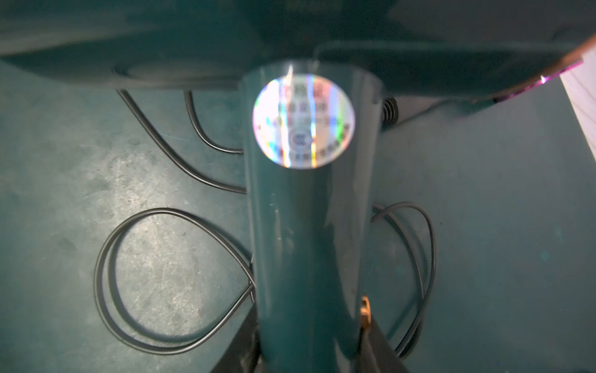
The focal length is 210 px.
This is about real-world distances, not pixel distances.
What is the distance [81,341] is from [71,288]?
3.8 centimetres

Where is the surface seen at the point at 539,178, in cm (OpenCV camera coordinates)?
(33.7, -0.4, 30.1)

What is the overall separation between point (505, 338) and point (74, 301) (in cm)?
43.9

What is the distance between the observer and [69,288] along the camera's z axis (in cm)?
16.4

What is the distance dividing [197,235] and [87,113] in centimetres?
13.7

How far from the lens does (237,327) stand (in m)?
0.076

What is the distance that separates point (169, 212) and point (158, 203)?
0.48 inches

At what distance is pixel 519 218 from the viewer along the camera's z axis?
28.2 centimetres

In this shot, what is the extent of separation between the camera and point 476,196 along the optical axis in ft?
0.883

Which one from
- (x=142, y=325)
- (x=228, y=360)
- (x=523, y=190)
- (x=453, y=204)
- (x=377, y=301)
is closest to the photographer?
(x=228, y=360)

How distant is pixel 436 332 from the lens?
231mm

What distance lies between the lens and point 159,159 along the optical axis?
19.1 cm

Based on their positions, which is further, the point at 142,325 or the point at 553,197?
the point at 553,197

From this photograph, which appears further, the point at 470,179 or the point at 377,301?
the point at 470,179

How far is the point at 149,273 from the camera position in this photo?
0.582 feet

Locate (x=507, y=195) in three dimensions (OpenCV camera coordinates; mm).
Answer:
(273, 18, 282)

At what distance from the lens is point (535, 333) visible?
0.862ft
